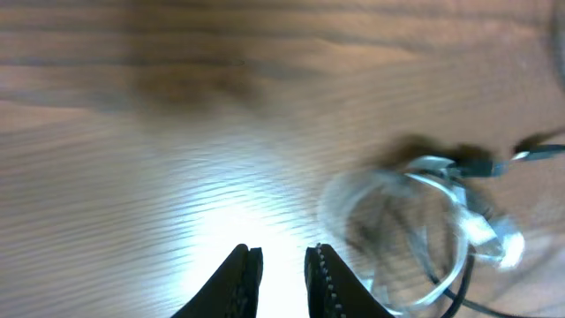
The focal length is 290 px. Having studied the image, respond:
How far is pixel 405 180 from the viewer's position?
0.191 m

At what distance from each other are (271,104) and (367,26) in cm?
7.1

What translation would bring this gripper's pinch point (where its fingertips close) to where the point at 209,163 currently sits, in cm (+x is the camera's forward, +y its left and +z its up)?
(6.0, 4.0, 3.1)

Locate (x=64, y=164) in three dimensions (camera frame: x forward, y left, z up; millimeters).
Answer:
(138, 107, -2)

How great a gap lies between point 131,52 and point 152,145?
4.5cm

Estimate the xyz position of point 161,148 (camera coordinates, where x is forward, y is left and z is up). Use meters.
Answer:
(0.147, 0.064, 0.006)

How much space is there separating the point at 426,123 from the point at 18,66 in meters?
0.218

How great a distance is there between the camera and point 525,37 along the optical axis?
19.1cm

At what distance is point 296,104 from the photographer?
0.160m

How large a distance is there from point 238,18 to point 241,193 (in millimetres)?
92

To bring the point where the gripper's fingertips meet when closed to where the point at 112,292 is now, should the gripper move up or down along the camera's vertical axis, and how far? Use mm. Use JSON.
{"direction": "down", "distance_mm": 40}

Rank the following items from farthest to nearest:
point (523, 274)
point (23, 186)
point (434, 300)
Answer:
1. point (523, 274)
2. point (434, 300)
3. point (23, 186)

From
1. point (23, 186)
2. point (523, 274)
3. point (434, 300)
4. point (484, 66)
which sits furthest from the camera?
point (523, 274)

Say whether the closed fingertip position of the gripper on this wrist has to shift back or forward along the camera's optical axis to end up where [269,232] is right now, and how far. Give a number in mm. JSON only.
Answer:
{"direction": "forward", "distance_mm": 79}

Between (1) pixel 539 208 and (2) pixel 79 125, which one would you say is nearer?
(2) pixel 79 125

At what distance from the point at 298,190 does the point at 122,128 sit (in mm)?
100

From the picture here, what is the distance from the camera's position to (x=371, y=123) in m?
0.175

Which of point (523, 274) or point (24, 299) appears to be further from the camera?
point (523, 274)

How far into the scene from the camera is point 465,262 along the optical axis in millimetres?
224

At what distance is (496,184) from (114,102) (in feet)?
0.845

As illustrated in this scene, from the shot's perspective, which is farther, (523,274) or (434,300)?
(523,274)

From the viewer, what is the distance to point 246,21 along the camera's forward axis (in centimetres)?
14.4

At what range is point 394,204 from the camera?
0.634 feet

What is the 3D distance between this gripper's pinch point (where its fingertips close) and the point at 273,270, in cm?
9.3

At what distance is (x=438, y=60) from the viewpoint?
0.178 metres

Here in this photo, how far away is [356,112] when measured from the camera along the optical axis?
17.1cm

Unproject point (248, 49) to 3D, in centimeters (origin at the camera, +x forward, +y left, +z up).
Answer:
(14.7, 1.9, 5.7)
